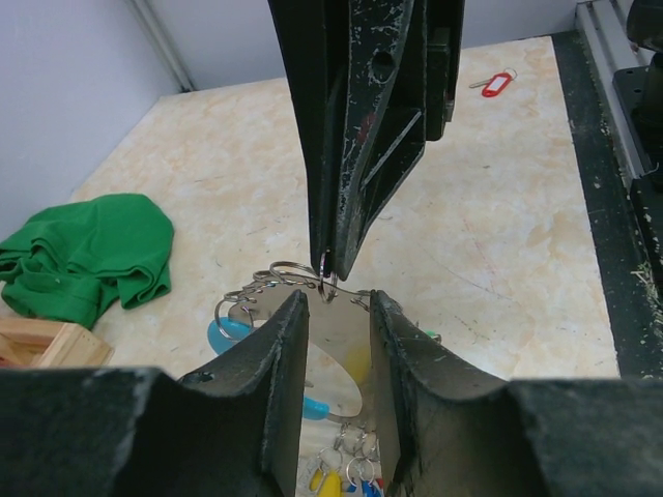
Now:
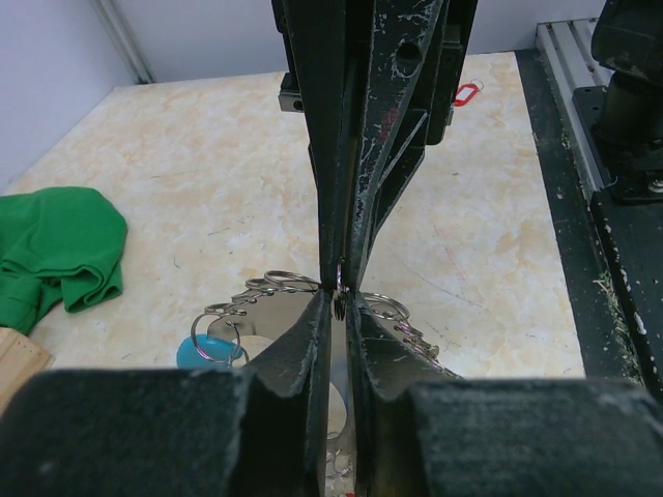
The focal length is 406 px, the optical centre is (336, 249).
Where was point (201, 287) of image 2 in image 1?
[241, 284]
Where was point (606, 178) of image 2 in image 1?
[647, 165]
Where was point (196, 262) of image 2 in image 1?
[236, 261]
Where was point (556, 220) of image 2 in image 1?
[592, 210]
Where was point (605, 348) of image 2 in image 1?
[642, 341]
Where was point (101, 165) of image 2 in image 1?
[149, 171]
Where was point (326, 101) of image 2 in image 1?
moved
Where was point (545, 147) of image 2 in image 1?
[582, 135]
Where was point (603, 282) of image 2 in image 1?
[642, 273]
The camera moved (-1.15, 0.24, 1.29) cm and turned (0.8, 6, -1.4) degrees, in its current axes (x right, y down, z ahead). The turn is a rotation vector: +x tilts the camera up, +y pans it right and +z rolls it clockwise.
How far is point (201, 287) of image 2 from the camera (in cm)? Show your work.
Match in image 1: (241, 284)
Lens distortion: small
Corrected for the turn = (241, 284) rotated by (-0.8, -6, 1.4) degrees = (194, 288)
Disparity in x = 194 − 201 = -7 px, too small to triangulate
Depth ≈ 38.5 cm
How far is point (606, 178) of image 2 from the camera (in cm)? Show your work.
Match in image 1: (647, 165)
Lens distortion: small
Corrected for the turn = (647, 165) rotated by (-0.8, -6, 1.4) degrees = (585, 183)
Disparity in x = 585 − 606 = -21 px
Pixels from centre = 585 − 336 = 249 px
Depth = (focal length × move right − pixels from centre × move ahead) ÷ disparity = (406 × (-1.15) − 249 × 1.29) ÷ (-21) = (-466.9 − 321.21) ÷ (-21) = -788.11 ÷ (-21) = 37.5 cm
